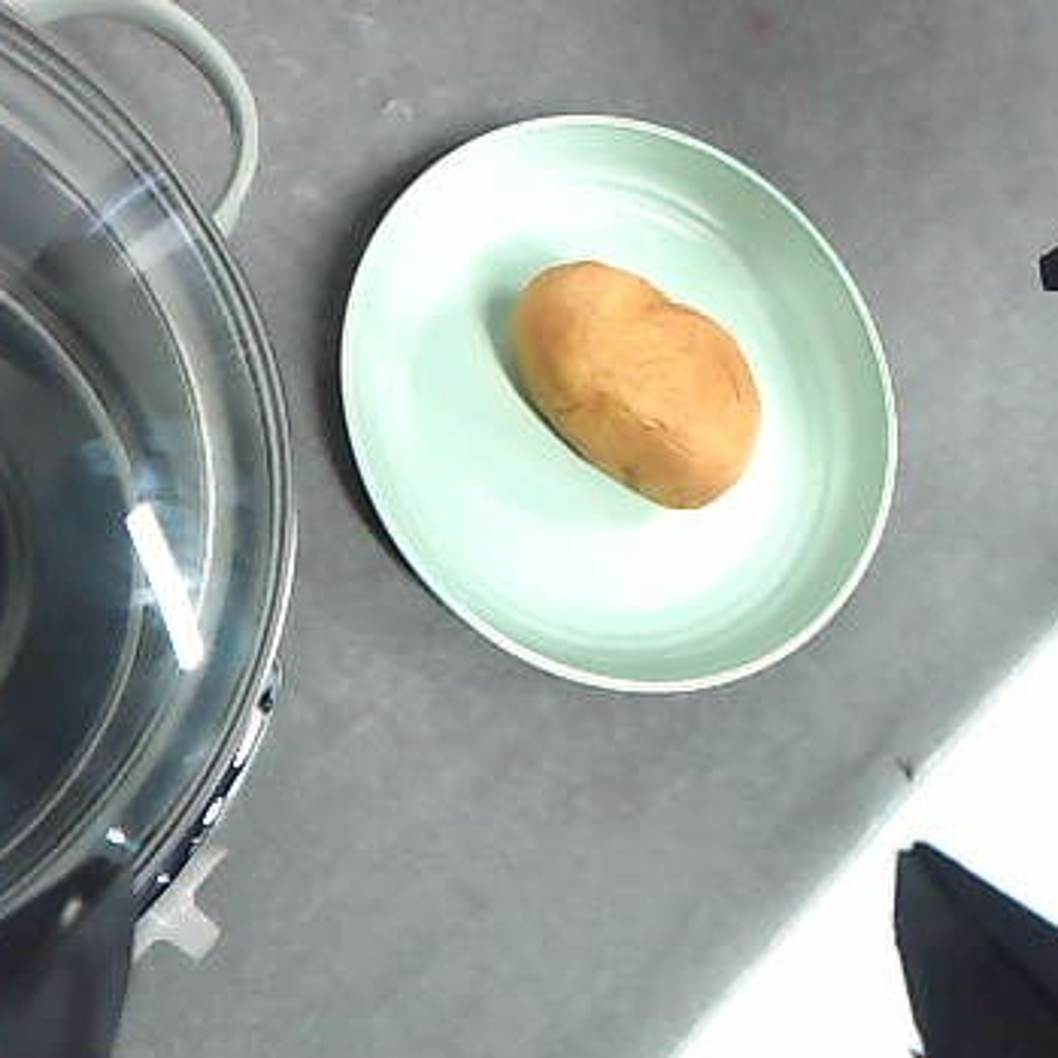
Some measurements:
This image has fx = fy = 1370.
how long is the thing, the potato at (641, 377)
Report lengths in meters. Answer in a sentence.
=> The span of the potato at (641, 377) along its longest direction is 0.095 m.
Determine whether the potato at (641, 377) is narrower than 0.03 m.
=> no
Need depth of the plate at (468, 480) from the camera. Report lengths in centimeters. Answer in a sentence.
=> The plate at (468, 480) has a depth from the camera of 46.5 cm.
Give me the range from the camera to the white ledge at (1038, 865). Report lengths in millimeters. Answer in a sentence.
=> The white ledge at (1038, 865) appears at a camera distance of 505 mm.
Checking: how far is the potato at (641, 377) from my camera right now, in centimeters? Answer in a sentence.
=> From where the picture was taken, the potato at (641, 377) is about 44.1 cm away.
